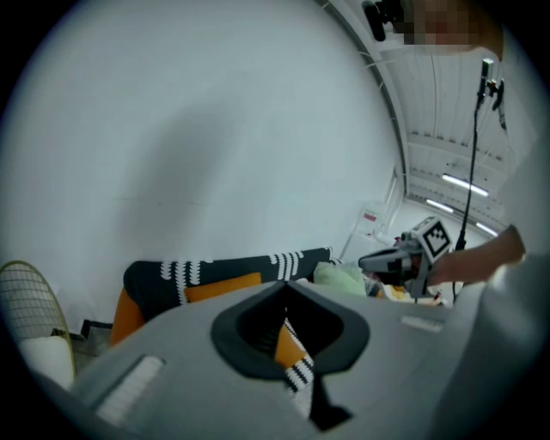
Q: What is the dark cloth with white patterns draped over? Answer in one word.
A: Sofa
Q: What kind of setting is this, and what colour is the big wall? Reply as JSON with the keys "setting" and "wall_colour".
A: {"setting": "indoors", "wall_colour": "white"}
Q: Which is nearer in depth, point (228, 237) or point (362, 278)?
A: point (228, 237)
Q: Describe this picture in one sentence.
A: A fisheye view from a gripper shows an orange sofa with a dark, white-patterned cover against a plain wall, with a person's arm and another gripper at the right.
